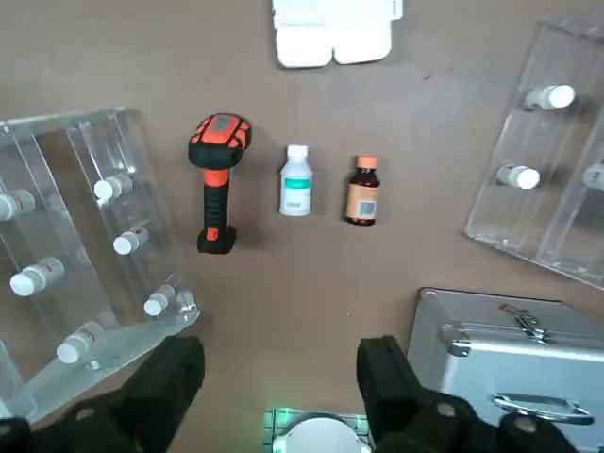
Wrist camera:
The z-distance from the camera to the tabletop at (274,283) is 607 mm.
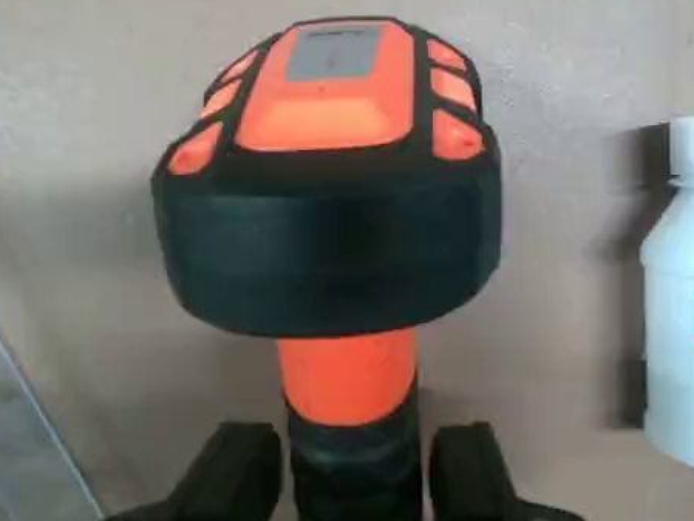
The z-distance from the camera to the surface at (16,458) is 221 mm.
